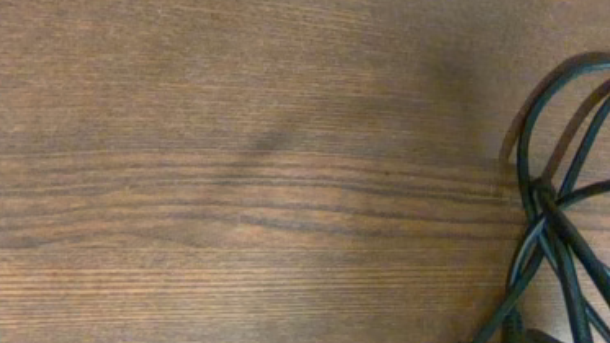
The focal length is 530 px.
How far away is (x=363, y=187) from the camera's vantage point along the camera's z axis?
27.0 cm

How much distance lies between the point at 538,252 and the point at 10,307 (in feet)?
0.868

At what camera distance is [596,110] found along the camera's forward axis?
331 millimetres

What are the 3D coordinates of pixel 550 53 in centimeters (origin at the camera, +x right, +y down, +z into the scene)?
(14.3, -7.0, 32.0)

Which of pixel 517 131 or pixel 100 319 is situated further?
pixel 517 131

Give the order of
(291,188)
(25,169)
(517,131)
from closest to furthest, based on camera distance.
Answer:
(25,169), (291,188), (517,131)

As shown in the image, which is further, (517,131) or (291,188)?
(517,131)

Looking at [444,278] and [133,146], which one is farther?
[444,278]

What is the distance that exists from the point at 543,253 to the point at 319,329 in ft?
0.438

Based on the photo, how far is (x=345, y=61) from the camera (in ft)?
0.884

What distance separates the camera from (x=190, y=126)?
0.238 meters

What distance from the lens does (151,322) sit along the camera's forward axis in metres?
0.228

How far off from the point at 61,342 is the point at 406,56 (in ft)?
0.703

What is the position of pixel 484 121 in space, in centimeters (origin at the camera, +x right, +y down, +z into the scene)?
(9.8, -2.8, 30.0)

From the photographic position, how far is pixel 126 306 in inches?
8.82

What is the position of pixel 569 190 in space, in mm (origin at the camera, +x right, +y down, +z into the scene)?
(152, 11, 317)

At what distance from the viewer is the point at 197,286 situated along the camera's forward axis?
236 mm

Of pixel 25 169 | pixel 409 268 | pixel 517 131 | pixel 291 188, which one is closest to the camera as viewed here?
pixel 25 169

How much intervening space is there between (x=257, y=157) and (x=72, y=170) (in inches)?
3.24

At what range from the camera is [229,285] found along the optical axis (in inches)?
9.51

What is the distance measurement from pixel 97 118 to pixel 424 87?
0.166m

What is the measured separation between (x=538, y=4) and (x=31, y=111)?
0.282 m

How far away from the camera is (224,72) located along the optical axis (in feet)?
0.806
